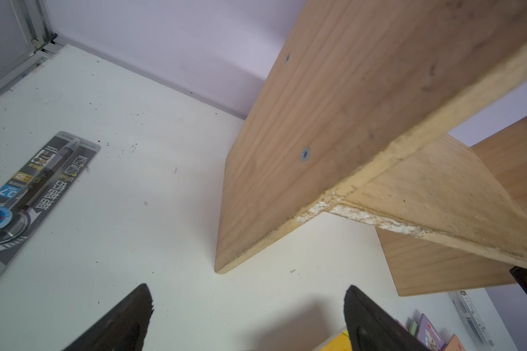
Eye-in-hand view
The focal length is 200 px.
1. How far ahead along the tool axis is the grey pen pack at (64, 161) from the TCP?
Around 0.191 m to go.
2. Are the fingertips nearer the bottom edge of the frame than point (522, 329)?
No.
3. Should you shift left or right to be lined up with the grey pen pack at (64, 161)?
Left, that's it.
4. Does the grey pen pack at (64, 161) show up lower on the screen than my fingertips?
No.
